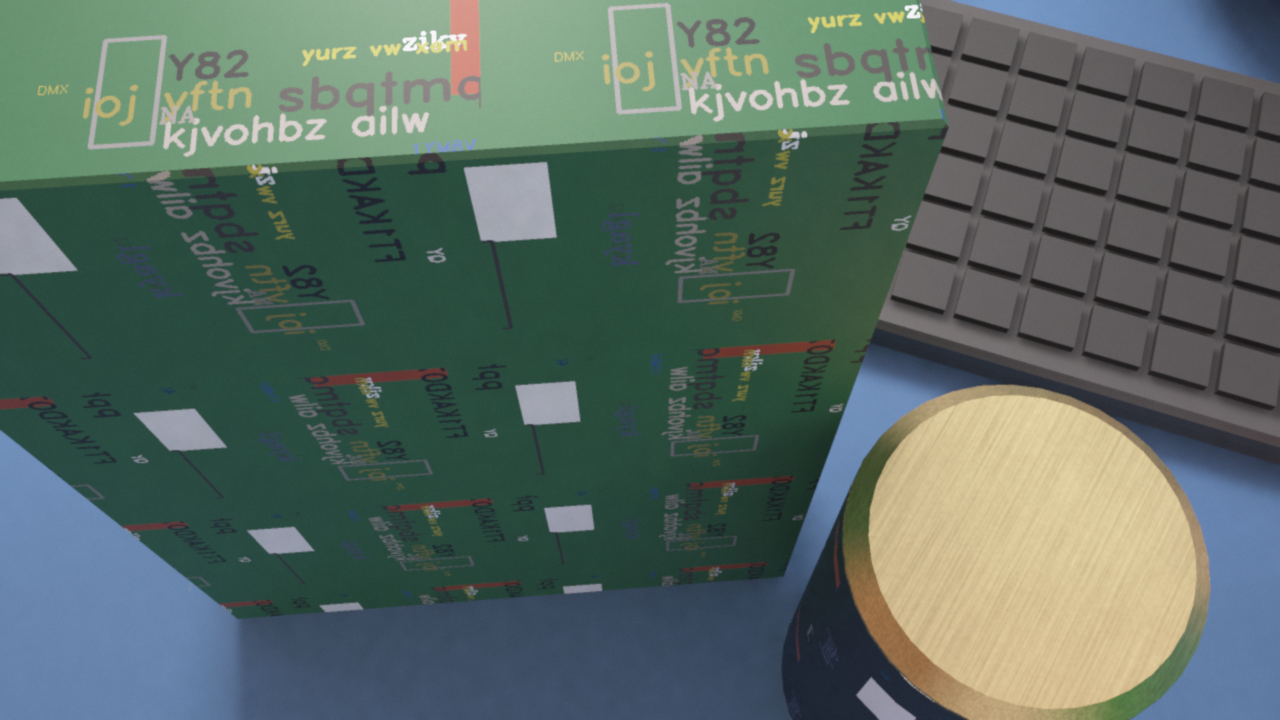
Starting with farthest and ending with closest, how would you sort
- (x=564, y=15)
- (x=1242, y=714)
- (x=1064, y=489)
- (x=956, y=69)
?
1. (x=956, y=69)
2. (x=1242, y=714)
3. (x=1064, y=489)
4. (x=564, y=15)

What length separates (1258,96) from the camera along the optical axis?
0.394m

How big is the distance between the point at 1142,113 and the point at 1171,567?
0.217 meters

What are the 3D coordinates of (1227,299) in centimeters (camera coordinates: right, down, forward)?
(17.4, -1.8, 36.2)

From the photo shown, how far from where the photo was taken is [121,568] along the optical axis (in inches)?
13.48

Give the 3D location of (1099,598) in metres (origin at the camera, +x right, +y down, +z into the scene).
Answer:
(0.081, 0.042, 0.214)

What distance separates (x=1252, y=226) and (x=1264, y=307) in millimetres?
28

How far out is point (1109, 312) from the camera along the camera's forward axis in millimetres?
357

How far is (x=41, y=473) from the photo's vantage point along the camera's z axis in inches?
13.97

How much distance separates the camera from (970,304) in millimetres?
358

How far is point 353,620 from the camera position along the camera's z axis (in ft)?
1.101

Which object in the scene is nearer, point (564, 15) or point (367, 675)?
point (564, 15)

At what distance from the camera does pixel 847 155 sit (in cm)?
15.7

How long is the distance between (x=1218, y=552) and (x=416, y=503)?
227mm

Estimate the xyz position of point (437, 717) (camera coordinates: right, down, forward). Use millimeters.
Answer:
(-54, 95, 324)

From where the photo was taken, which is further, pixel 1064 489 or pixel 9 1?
pixel 1064 489

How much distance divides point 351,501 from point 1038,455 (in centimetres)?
13.9

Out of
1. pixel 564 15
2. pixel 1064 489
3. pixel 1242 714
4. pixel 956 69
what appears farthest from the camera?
pixel 956 69

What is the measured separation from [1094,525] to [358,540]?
16.0cm

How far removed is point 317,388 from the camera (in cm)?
20.7

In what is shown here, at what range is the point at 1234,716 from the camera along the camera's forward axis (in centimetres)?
32.3

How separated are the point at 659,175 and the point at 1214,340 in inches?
10.04
